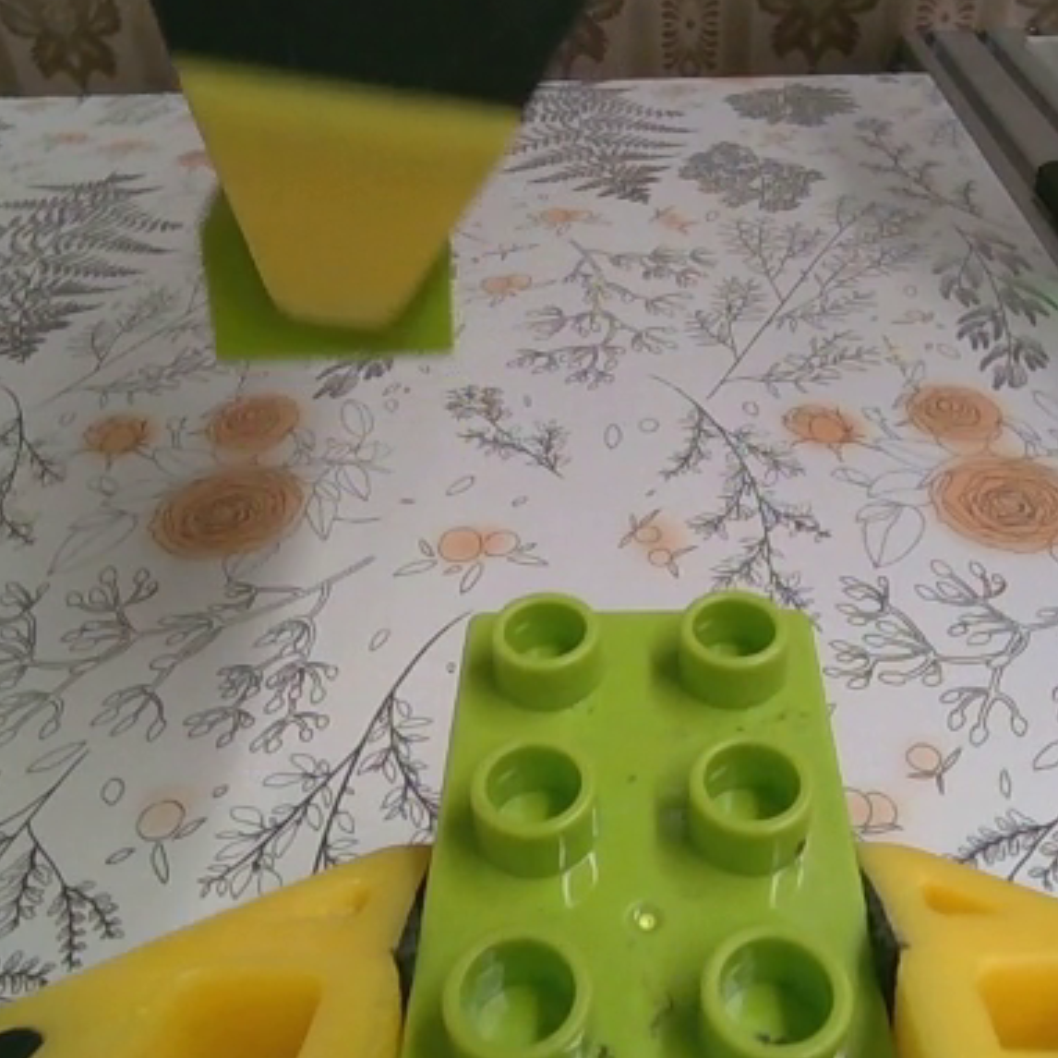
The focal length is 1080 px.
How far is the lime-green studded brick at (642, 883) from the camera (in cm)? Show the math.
Physical span ≈ 3.0 cm
Edge pixels: (427, 883), (859, 883)
Span in pixels = 859 - 427 = 432 px
Depth = focal length * physical span / span in pixels = 1080 * 3.0 / 432 = 7.5 cm
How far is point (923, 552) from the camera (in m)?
0.263
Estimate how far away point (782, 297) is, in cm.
36.5
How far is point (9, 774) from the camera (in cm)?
21.8
